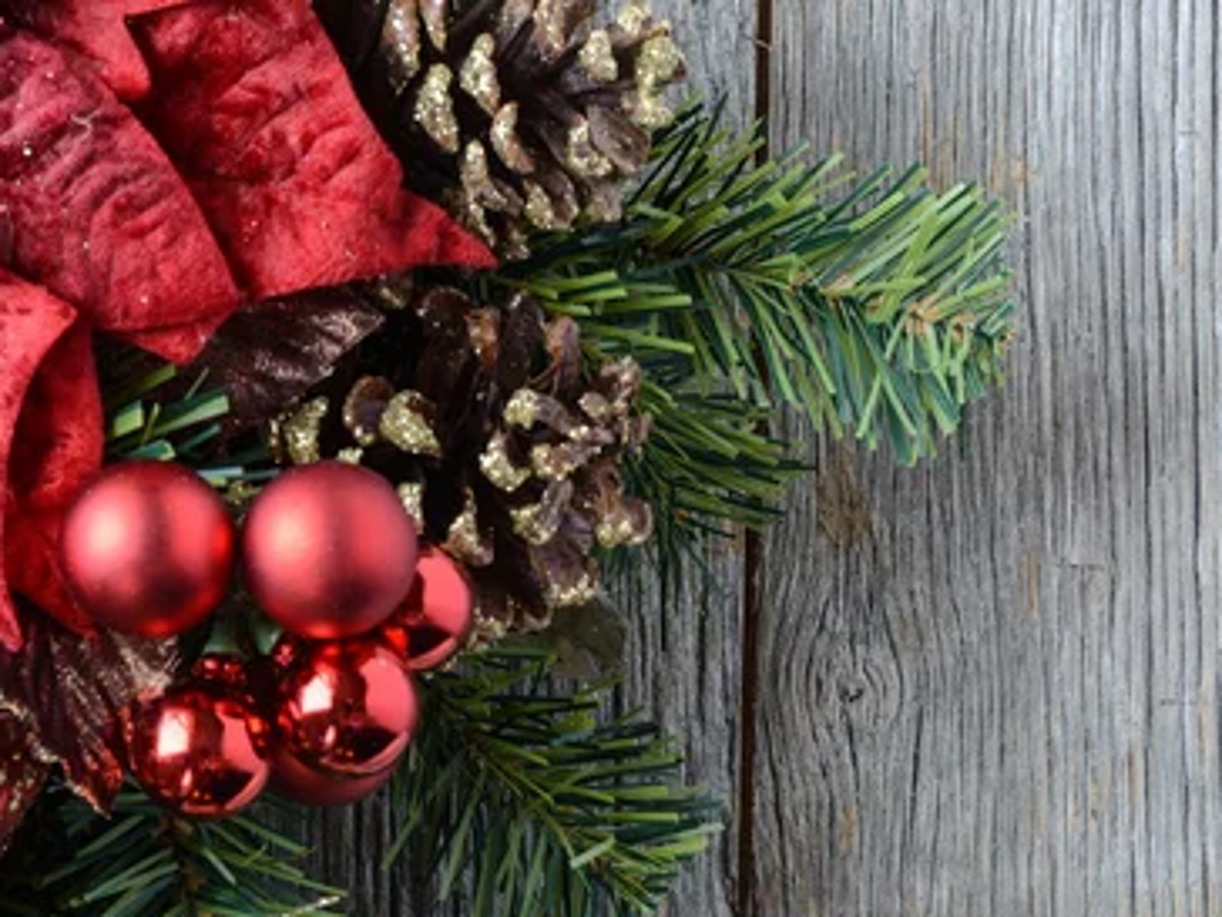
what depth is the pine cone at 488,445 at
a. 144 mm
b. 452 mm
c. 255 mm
b.
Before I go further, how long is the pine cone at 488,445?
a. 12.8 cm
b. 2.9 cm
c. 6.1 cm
c.
